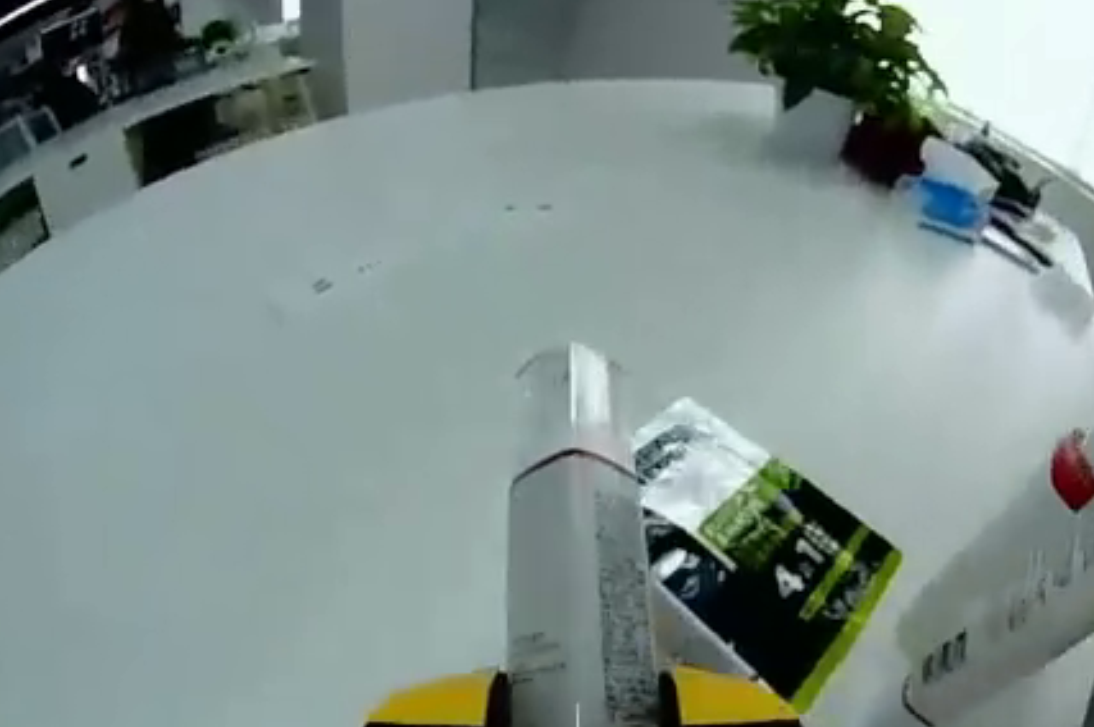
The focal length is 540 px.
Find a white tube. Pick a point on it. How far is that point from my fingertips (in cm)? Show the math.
Where the fingertips would meet: pixel (553, 652), depth ≈ 12.4 cm
White tube: pixel (582, 677), depth ≈ 10.5 cm
Ahead = object depth - fingertip depth = 10.5 - 12.4 = -1.9 cm
Right of the fingertips ≈ 0.6 cm
Down from the fingertips ≈ -0.2 cm
Distance = √(ahead² + right² + down²) = √((-1.9)² + 0.6² + (-0.2)²) = 2.0 cm
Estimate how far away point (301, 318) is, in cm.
35.3
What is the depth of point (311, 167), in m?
0.580
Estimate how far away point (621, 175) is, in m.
0.573
